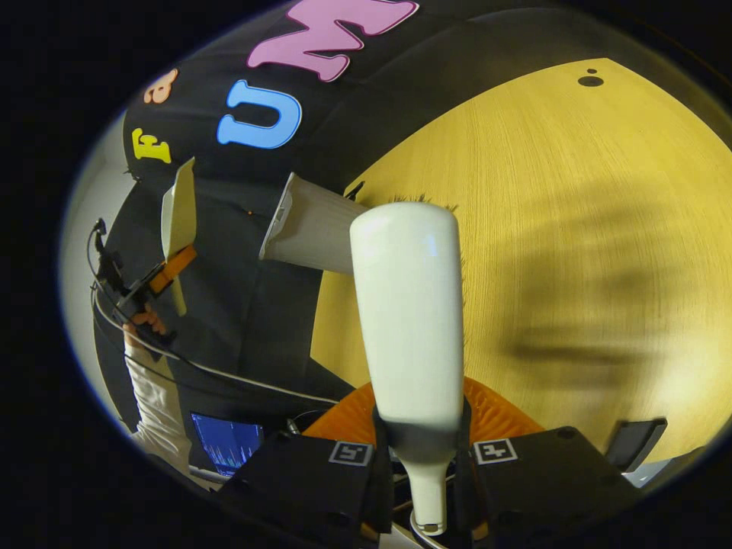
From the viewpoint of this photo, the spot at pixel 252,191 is 1.087 m away.
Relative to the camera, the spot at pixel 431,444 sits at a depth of 0.085 m.
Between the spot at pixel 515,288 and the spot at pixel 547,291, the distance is 0.047 m.
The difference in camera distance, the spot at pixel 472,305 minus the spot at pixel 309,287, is -0.884 m.
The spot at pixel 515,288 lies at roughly 0.267 m from the camera.
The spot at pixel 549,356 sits 0.199 m from the camera.
